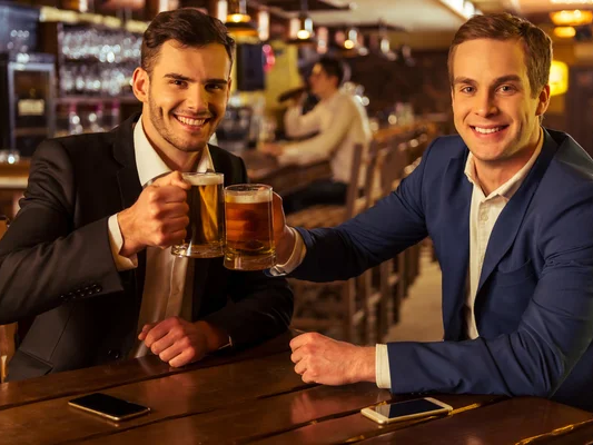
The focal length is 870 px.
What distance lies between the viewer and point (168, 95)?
211 centimetres

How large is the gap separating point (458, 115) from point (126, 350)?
96 cm

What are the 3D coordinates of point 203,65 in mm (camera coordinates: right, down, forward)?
(-224, -378, 2095)

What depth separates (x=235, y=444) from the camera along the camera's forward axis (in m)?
1.42

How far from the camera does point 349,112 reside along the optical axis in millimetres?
6408

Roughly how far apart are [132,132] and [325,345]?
0.85m

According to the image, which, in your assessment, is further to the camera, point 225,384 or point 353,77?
point 353,77

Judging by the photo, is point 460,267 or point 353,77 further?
point 353,77

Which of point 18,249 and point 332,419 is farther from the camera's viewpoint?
point 18,249

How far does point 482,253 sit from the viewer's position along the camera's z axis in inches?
80.2

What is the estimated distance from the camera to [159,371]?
183 cm

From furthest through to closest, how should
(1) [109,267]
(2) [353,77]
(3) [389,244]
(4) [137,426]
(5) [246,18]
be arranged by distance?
(2) [353,77], (5) [246,18], (3) [389,244], (1) [109,267], (4) [137,426]

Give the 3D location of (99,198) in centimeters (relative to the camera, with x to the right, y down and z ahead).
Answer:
(-48, -6, 213)

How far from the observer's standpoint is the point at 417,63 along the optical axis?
19.9 m

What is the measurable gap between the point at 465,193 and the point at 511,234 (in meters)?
0.22

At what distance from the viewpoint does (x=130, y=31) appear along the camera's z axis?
334 inches

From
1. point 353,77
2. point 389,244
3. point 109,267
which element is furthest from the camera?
point 353,77

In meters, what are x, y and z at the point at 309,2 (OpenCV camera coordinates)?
(0.13, -2.09, 8.33)

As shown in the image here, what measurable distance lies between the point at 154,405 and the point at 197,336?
328mm

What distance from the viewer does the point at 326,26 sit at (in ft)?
51.6

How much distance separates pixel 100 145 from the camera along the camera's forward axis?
221 cm

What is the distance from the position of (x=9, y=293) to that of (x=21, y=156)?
15.9ft

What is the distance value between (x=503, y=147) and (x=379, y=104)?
18.1m
